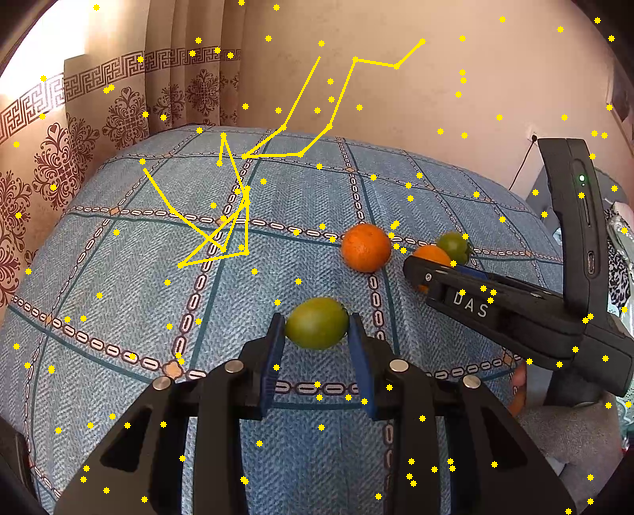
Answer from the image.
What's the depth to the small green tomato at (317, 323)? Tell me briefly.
4.4 inches from the camera.

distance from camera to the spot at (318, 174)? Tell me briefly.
11.3 inches.

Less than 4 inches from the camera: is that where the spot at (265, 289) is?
No.

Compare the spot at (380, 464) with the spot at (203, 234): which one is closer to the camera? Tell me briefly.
The spot at (380, 464) is closer.

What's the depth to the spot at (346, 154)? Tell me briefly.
Roughly 13.9 inches from the viewpoint.

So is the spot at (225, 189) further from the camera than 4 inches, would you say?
Yes.

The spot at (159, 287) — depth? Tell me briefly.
About 5.9 inches from the camera.

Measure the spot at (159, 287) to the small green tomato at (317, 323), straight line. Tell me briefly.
roughly 4.7 inches

